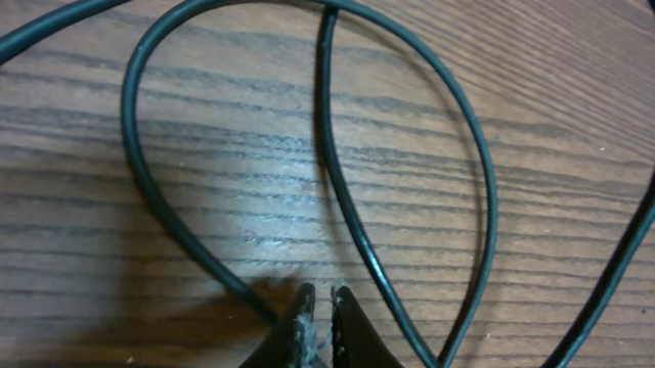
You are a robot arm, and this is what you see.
<question>what is distance of pixel column 341, row 268 to the camera
No need to be exact.</question>
<answer>Roughly 121 millimetres from the viewpoint.</answer>
<question>Depth of pixel column 625, row 39 from the viewer? No need to be exact.</question>
<answer>About 199 millimetres.</answer>
<question>Which lies at a shorter distance from the camera: pixel column 356, row 24 or pixel column 81, row 256?</question>
<answer>It looks like pixel column 81, row 256 is nearer.</answer>
<question>Tell me how far into the scene pixel column 498, row 135 sits, measured from the camera. No need to be exact.</question>
<answer>Roughly 154 millimetres.</answer>
<question>Give me the direct distance from pixel column 625, row 39 to pixel column 356, row 24. No need to be exact.</question>
<answer>Best guess: 183 millimetres.</answer>
<question>How far back from the lens is pixel column 280, row 190? No need to be exact.</question>
<answer>Around 115 millimetres.</answer>
<question>Under 60 millimetres from the camera, pixel column 203, row 264? True or false?</question>
<answer>False</answer>
<question>How distant is pixel column 203, row 264 from pixel column 81, row 256? No need to be exact.</question>
<answer>Just about 33 millimetres.</answer>
